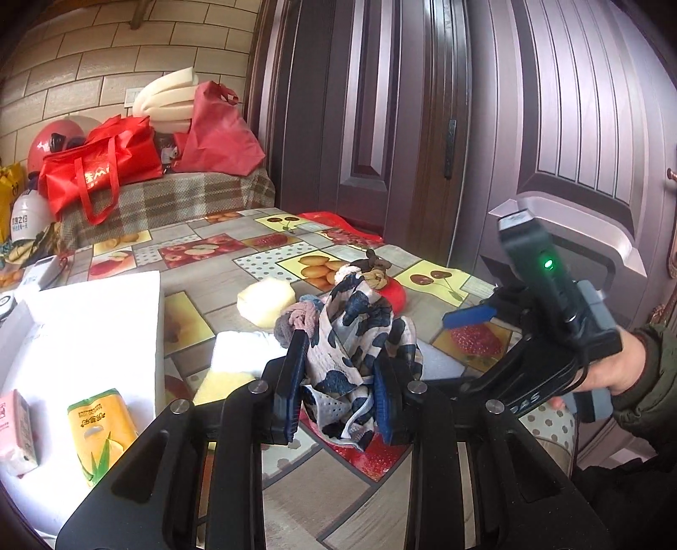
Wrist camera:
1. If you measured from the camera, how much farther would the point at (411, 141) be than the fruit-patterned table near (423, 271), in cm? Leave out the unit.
23.1
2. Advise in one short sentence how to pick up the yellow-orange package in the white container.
Grip it gently by its sides so that it isn't crushed.
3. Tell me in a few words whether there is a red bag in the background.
Yes, there is.
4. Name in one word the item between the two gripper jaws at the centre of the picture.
Cloth
